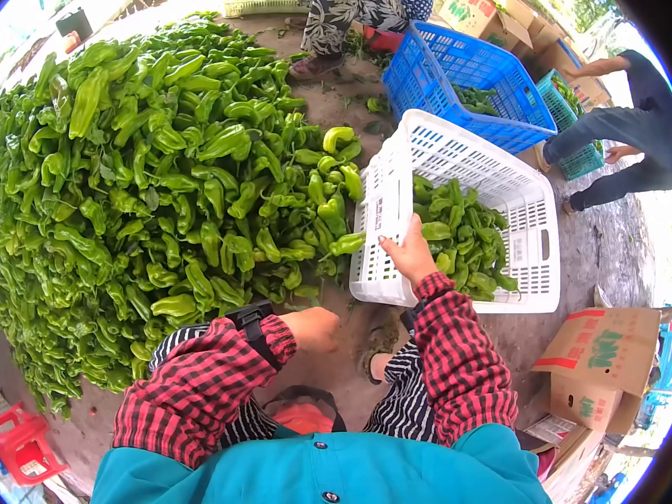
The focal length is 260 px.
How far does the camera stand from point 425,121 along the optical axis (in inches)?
19.80

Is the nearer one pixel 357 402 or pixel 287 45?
pixel 357 402

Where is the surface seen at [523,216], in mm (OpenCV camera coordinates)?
(671, -127, 737)

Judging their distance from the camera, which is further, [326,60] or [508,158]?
[326,60]

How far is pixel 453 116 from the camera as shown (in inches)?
22.52

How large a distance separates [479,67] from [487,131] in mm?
486

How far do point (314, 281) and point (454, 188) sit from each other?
1.654ft

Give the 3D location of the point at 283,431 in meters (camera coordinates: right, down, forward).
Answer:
(-0.079, 0.297, 0.346)

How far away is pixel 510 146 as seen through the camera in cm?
77.5

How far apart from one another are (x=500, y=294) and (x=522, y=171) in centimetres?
45.2

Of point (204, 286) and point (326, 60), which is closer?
point (204, 286)

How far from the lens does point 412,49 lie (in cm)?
59.5

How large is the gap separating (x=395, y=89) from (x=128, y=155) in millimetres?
878

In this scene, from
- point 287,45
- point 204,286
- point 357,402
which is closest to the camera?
point 204,286

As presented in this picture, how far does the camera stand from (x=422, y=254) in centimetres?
37.8

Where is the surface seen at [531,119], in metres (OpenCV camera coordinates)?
(0.832, -0.545, 0.734)

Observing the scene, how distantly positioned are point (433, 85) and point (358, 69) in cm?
41.3

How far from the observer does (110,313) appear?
51.1 centimetres

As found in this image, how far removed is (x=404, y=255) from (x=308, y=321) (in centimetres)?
17.0

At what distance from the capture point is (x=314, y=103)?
78.3cm

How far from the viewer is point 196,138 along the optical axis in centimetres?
48.4

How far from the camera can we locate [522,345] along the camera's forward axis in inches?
32.96

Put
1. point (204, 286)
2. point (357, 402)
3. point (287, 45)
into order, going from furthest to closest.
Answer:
point (287, 45) > point (357, 402) > point (204, 286)
